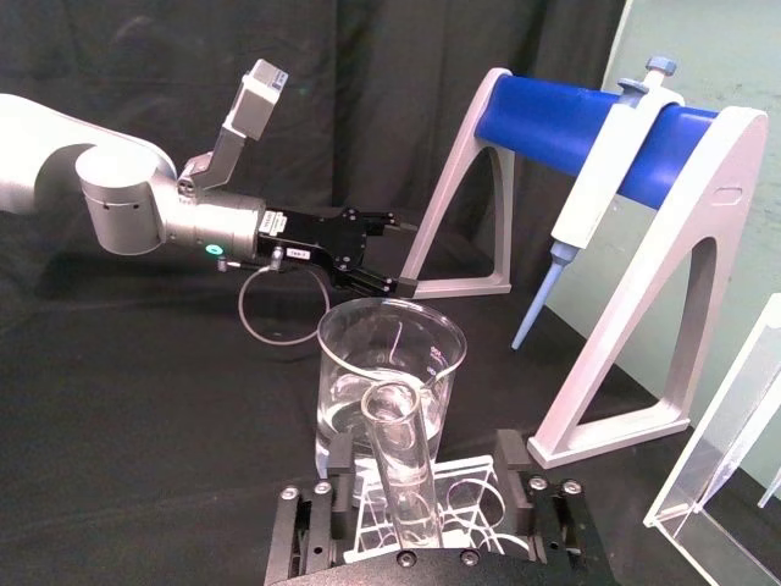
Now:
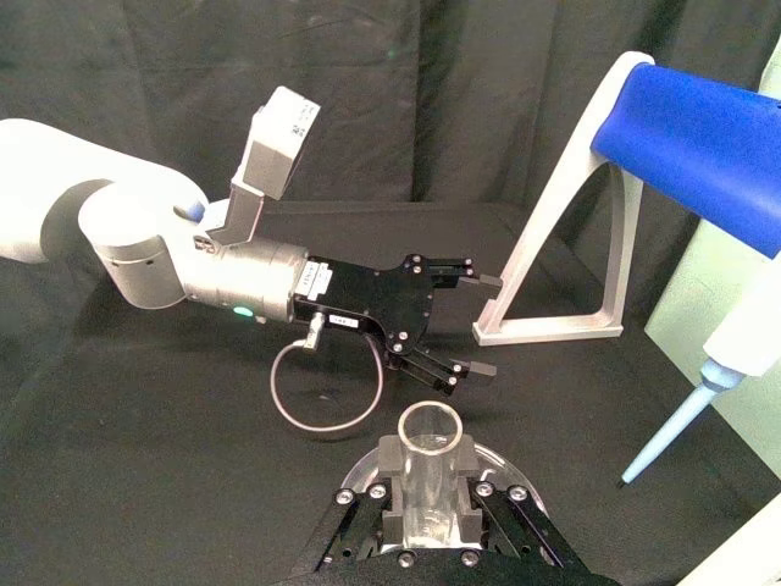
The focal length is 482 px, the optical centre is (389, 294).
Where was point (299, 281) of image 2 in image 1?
[261, 224]
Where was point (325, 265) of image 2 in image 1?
[280, 213]
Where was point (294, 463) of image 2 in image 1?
[259, 377]
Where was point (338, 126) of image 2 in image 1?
[267, 139]
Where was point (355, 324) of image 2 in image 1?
[307, 255]
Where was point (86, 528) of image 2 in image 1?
[82, 426]
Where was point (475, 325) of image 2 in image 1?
hidden
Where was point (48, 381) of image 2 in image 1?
[17, 332]
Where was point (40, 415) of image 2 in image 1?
[17, 356]
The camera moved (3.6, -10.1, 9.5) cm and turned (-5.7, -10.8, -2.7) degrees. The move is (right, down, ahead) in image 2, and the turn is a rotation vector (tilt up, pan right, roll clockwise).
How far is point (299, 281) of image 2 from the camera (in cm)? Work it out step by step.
Same point in image 1: (261, 224)
Lens distortion: small
Corrected for the turn = (261, 224) rotated by (5.7, 10.8, 2.7) degrees = (358, 173)
Disparity in y = 173 − 281 = -108 px
Pixels from centre = 173 − 294 = -121 px
Depth = (focal length × move down − pixels from centre × move ahead) ÷ disparity = (482 × (-10.1) − (-121) × 9.5) ÷ (-108) = (-4868.2 − (-1149.5)) ÷ (-108) = -3718.7 ÷ (-108) = 34.4 cm
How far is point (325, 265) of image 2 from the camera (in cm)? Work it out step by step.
Same point in image 1: (280, 213)
Lens distortion: small
Corrected for the turn = (280, 213) rotated by (5.7, 10.8, 2.7) degrees = (376, 162)
Disparity in y = 162 − 265 = -103 px
Pixels from centre = 162 − 294 = -132 px
Depth = (focal length × move down − pixels from centre × move ahead) ÷ disparity = (482 × (-10.1) − (-132) × 9.5) ÷ (-103) = (-4868.2 − (-1254)) ÷ (-103) = -3614.2 ÷ (-103) = 35.1 cm
